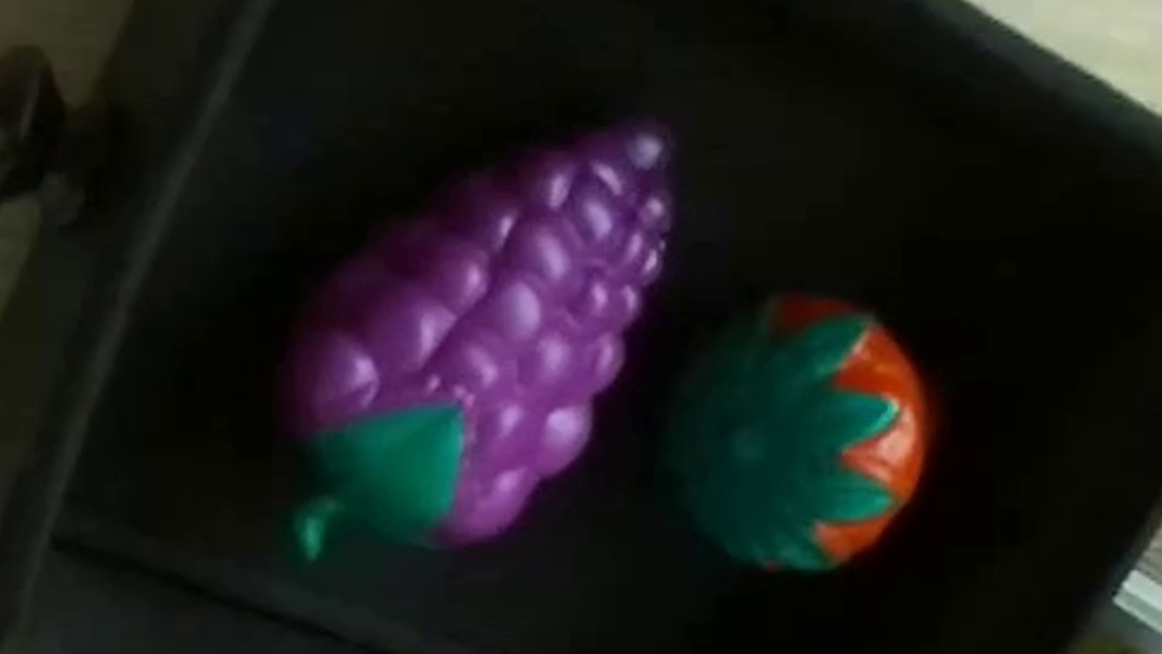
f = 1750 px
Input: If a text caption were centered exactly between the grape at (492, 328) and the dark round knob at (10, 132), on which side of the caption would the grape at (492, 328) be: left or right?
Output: Right
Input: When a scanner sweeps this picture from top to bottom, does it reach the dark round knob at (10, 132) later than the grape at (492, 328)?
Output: No
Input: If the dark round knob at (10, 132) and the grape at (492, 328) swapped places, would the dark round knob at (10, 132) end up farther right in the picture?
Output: Yes
